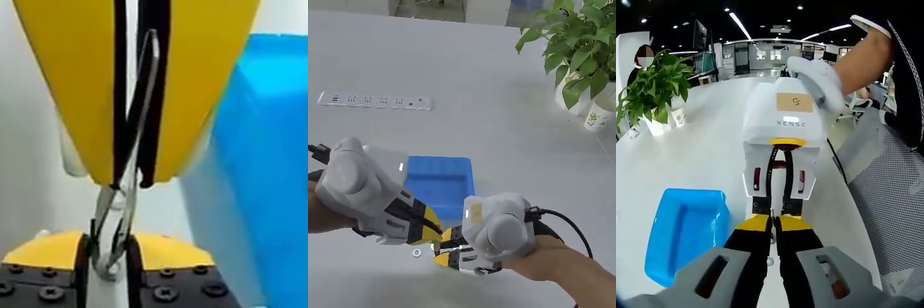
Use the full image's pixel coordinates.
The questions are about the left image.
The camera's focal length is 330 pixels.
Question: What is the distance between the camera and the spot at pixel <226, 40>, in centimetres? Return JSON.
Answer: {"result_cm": 5.9}

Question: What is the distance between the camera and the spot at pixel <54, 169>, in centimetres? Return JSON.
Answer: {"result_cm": 16.9}

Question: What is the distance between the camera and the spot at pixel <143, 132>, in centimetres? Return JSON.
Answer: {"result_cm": 6.6}

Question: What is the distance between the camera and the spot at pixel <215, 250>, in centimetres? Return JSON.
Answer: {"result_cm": 15.9}

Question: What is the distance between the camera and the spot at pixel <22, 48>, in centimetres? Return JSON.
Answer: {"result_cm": 21.5}

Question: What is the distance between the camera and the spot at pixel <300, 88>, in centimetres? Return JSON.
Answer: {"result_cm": 22.2}

